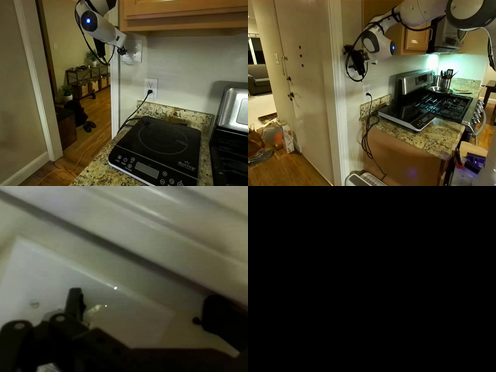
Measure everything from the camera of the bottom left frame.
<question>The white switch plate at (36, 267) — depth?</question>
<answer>About 6.5 in</answer>
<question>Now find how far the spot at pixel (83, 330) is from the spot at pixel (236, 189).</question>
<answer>About 4.9 in</answer>
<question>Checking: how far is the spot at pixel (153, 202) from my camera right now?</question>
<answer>About 5.8 in</answer>
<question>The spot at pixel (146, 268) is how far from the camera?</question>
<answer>About 6.4 in</answer>
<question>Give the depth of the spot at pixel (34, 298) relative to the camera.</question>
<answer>About 6.6 in</answer>
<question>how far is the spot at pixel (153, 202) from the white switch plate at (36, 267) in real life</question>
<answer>About 3.7 in</answer>
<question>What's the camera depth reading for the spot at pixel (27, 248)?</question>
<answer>About 6.4 in</answer>
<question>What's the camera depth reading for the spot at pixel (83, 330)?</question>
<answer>About 4.0 in</answer>
